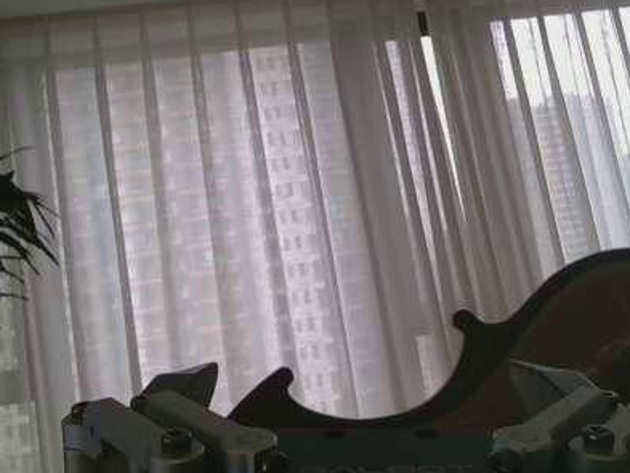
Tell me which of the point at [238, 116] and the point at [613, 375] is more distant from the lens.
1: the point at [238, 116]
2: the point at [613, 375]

1

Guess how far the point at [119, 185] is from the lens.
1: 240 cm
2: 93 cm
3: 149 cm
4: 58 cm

1

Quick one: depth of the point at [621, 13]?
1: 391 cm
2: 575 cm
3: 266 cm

3

